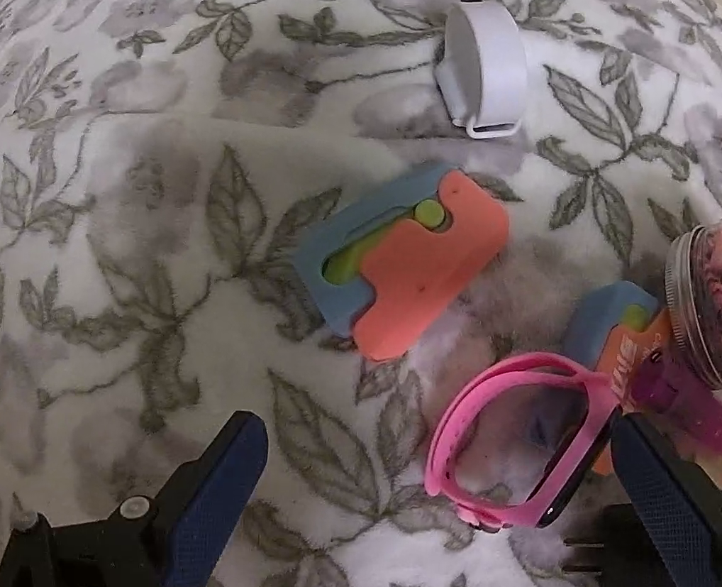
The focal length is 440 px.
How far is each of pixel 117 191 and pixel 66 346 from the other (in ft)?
0.23

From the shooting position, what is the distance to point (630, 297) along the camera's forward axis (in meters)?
0.14

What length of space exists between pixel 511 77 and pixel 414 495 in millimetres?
156

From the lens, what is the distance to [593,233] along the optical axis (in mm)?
160

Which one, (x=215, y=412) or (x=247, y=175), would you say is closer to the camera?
(x=215, y=412)

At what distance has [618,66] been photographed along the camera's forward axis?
17.7cm

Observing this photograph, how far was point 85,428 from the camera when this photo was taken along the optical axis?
0.15 m

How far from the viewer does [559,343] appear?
0.15 m

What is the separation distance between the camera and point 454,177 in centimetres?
14.8

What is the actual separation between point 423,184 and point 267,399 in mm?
94

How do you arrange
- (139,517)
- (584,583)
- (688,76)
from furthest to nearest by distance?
(688,76)
(584,583)
(139,517)

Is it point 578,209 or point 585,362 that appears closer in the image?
point 585,362

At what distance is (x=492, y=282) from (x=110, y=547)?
0.479 feet

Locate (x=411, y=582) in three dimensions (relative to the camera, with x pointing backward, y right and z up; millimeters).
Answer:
(-132, 14, -104)

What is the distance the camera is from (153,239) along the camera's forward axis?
0.549ft

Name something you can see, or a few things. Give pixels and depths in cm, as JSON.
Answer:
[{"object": "pink strapped watch", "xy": [508, 439], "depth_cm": 14.4}, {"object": "plush floral blanket", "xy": [154, 248], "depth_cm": 16.6}]

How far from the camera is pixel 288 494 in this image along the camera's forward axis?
14.2 cm

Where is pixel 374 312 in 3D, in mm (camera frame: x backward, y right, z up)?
(-138, 4, -6)
